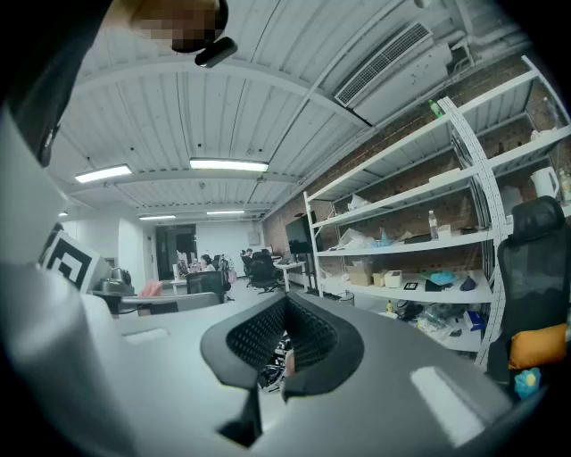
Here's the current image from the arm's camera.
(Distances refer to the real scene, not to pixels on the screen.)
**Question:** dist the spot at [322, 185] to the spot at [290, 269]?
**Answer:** approximately 252 cm

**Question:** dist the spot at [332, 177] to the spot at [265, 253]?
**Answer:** approximately 225 cm

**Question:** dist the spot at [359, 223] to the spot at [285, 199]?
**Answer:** approximately 231 cm

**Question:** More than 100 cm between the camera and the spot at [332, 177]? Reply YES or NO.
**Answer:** YES

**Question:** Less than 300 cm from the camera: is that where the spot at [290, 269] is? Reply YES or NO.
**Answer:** NO

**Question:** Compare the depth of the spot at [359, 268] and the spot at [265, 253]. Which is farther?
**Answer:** the spot at [265, 253]

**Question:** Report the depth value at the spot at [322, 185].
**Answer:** approximately 249 cm

